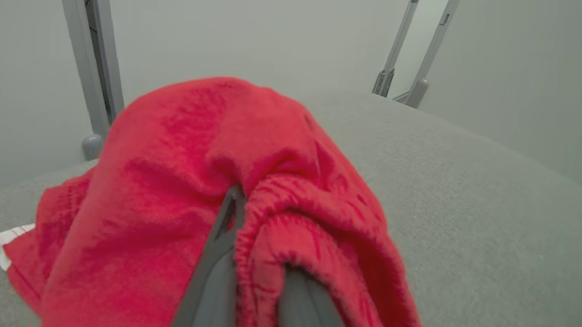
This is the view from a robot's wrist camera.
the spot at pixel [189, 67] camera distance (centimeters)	60.2
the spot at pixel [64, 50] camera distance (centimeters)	42.3
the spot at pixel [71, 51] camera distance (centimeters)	43.3
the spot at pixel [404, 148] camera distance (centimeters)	44.2
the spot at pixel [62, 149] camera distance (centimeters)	48.2
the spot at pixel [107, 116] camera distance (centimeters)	52.5
